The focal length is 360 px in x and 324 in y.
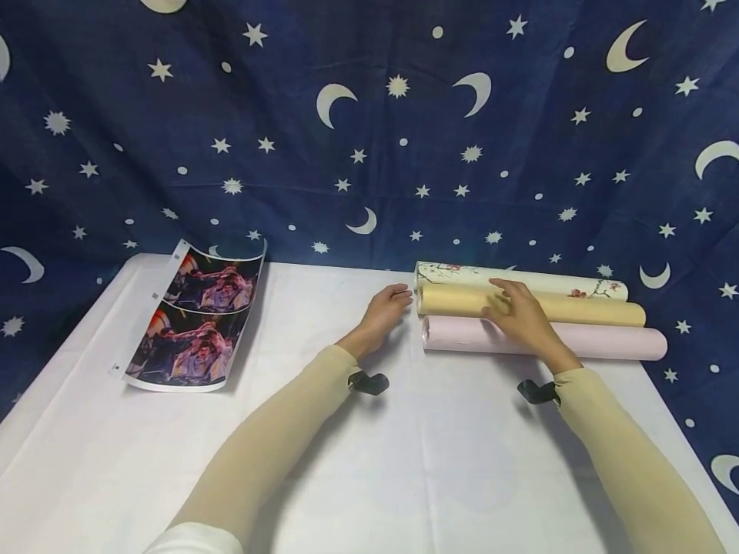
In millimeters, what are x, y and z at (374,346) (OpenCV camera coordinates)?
(8, 112, 521)

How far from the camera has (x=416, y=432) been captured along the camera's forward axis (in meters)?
0.536

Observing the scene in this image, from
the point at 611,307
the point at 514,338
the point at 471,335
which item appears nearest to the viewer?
the point at 514,338

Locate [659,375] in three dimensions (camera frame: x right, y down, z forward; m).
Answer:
(0.543, 0.205, 0.660)

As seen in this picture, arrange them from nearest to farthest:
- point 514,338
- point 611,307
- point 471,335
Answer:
1. point 514,338
2. point 471,335
3. point 611,307

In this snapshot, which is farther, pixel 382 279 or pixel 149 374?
pixel 382 279

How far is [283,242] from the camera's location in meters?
0.733

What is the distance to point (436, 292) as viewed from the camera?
665 mm

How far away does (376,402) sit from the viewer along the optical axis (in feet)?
1.843

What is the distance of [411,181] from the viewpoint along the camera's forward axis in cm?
65.1

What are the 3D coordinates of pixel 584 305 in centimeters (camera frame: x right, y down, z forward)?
(41.7, 6.1, 68.8)

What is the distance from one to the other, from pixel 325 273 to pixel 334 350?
31.2cm

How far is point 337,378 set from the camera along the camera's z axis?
1.516 ft

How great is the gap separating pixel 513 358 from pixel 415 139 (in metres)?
0.450

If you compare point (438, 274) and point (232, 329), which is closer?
point (232, 329)

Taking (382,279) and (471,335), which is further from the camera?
(382,279)

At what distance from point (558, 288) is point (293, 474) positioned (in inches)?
24.02

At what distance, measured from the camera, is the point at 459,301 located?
651mm

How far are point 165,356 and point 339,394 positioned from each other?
0.311 meters

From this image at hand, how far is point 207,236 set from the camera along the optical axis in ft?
2.340

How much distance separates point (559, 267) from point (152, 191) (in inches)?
32.19

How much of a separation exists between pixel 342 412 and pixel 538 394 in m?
0.288

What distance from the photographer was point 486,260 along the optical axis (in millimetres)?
778
